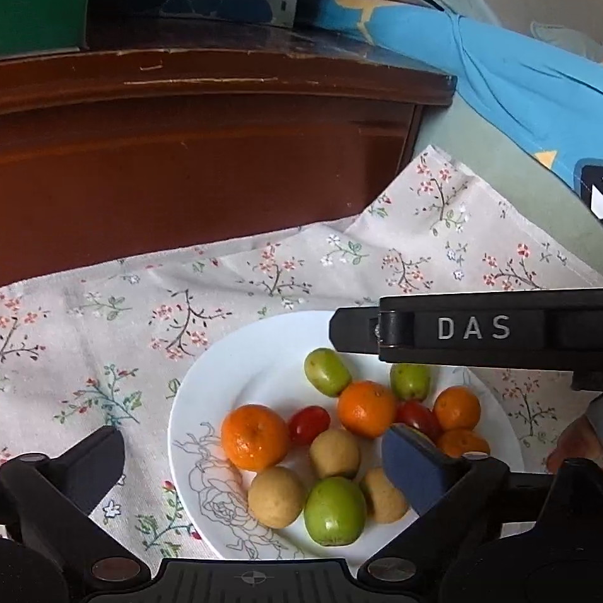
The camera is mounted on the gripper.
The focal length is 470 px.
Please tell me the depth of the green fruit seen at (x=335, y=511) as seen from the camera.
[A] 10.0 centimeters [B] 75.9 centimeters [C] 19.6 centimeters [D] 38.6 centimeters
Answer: C
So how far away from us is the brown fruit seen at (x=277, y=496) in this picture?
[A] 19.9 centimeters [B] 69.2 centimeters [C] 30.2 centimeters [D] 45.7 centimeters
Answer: A
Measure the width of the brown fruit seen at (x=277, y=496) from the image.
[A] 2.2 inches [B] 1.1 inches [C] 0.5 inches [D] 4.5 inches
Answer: B
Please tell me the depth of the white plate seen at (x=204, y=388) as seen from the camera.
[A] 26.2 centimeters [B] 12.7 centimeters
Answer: A
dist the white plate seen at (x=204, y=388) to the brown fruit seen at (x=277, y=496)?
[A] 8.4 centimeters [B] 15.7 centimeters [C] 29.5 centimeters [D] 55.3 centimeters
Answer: A
